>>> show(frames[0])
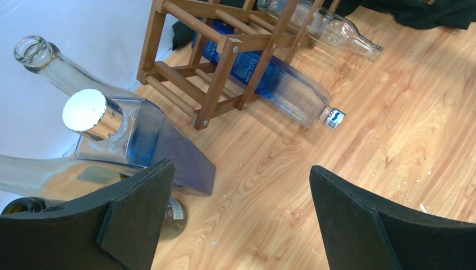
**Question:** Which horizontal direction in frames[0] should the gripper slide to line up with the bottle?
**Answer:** left

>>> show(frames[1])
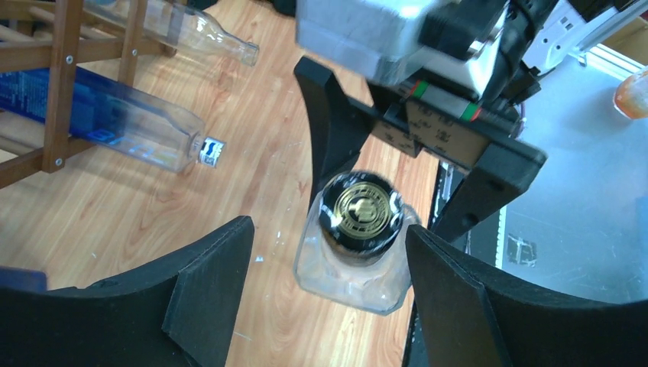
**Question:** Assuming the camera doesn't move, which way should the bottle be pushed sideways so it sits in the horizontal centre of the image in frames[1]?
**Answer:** right

